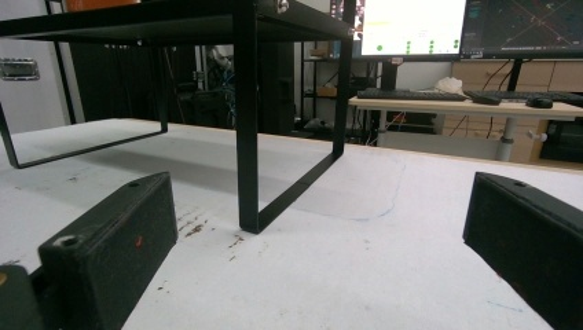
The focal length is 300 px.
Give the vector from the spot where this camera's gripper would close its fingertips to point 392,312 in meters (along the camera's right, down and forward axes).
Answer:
(0.039, 0.063, 0.027)

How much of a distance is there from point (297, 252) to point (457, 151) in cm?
148.1

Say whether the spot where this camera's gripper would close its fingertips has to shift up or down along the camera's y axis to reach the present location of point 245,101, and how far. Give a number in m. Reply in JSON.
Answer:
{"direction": "up", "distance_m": 0.044}

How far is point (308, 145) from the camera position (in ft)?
1.387

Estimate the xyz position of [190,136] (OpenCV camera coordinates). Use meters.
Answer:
(-0.158, -0.044, 0.471)

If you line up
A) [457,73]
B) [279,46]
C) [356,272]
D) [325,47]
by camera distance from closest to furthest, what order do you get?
[356,272] < [457,73] < [279,46] < [325,47]

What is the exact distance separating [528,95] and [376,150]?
1.130 metres

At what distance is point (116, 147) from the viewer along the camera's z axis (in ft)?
1.355

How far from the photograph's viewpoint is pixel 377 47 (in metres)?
1.425

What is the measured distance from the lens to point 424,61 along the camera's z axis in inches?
53.77

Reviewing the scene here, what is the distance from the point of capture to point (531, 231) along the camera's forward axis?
0.232 ft

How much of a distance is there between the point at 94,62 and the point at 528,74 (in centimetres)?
275.2

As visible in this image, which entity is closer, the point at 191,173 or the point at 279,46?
the point at 191,173

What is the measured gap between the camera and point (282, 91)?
2.469 m

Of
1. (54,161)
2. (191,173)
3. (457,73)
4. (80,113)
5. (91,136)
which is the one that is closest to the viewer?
(191,173)

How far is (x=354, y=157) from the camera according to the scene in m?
0.367

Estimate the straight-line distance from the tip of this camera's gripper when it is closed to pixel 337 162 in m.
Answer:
0.240

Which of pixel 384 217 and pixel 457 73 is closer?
pixel 384 217

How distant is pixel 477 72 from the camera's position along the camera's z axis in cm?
201.7

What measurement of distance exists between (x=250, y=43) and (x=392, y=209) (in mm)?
163

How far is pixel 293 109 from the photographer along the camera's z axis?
2708mm

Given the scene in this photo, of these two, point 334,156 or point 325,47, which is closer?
point 334,156

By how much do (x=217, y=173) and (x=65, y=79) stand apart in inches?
67.99

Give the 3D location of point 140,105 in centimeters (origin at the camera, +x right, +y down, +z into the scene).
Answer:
(-82.1, -32.5, 162.8)

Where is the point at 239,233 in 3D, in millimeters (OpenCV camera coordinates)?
(-35, 47, 205)

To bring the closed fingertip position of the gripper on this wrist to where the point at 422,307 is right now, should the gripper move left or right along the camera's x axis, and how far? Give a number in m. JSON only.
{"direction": "right", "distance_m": 0.054}

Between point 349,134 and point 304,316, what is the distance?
3.017m
